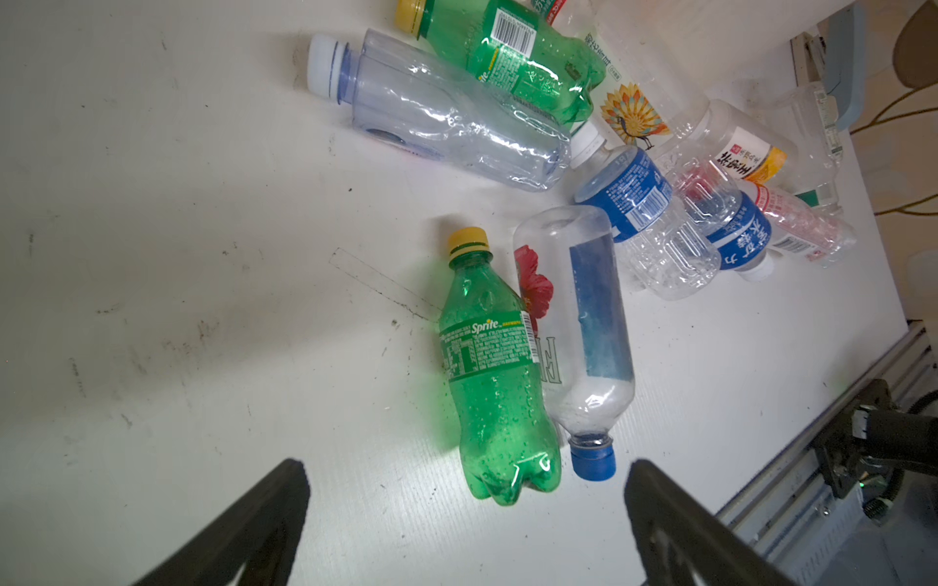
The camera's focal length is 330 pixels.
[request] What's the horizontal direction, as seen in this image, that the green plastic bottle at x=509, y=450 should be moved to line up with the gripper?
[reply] Left.
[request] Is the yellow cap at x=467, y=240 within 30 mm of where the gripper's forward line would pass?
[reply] Yes.
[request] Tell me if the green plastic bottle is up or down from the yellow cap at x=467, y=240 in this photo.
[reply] Down.
